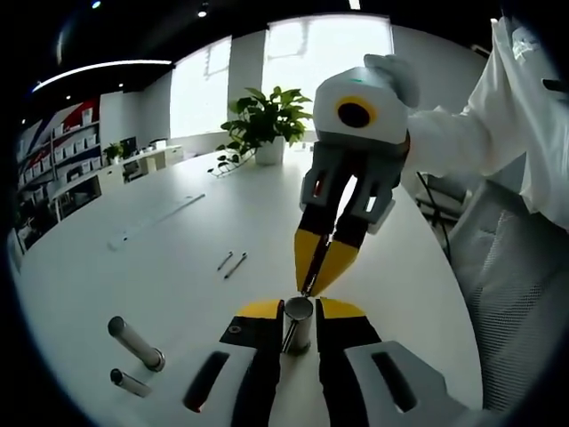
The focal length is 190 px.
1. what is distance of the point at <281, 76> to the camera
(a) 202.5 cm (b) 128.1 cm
(a)
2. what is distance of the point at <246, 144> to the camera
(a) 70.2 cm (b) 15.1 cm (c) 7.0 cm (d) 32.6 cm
(a)
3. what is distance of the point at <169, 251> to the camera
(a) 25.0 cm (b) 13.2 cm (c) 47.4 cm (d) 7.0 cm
(a)
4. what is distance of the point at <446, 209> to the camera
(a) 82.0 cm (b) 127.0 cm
(b)
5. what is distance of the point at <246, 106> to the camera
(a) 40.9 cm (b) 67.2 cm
(b)
